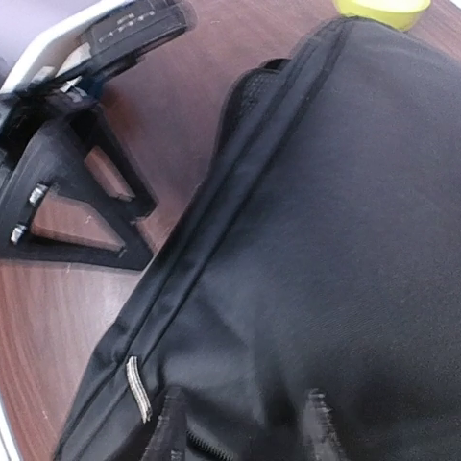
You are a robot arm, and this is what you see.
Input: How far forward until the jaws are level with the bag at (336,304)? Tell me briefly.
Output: Looks like 0.052 m.
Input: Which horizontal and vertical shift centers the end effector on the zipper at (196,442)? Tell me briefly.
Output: About 0.020 m left and 0.050 m down.
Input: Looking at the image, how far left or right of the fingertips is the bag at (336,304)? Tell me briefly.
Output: Looks like 0.042 m right.
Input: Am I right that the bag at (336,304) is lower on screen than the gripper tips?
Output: No.
